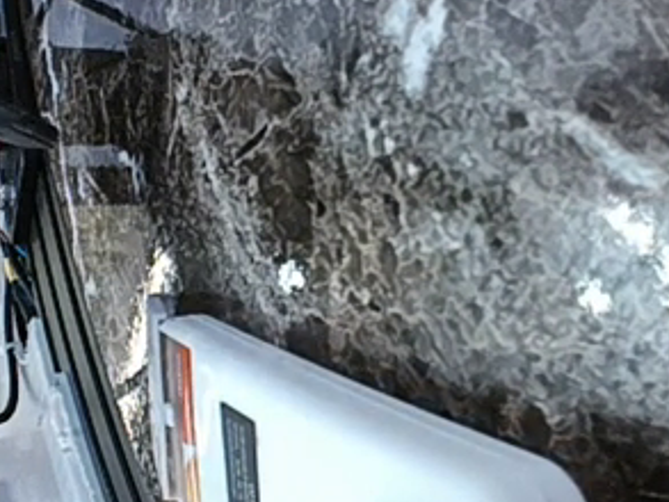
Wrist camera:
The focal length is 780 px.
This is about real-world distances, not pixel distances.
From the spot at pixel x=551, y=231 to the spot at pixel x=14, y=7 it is 0.453 m.
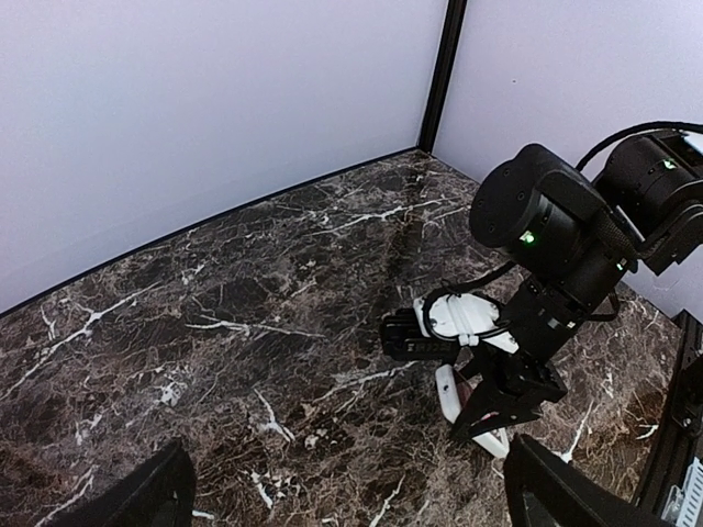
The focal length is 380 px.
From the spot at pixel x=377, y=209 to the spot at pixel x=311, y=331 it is 0.287 m.
